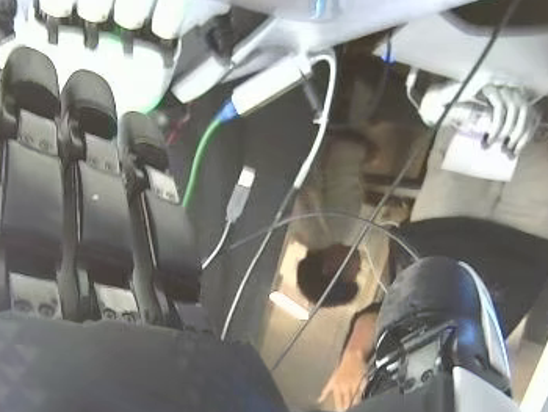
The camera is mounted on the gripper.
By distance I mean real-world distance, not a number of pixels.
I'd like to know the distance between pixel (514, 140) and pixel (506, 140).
Best guess: 1.3 centimeters.
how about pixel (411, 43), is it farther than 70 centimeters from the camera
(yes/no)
yes
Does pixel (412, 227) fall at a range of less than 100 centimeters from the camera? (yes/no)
no
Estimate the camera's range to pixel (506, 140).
That's 101.6 centimeters.
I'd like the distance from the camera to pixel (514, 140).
About 101.3 centimeters from the camera.
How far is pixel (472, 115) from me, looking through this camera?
It's 106.7 centimeters away.
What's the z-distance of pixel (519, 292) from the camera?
About 143.6 centimeters from the camera.
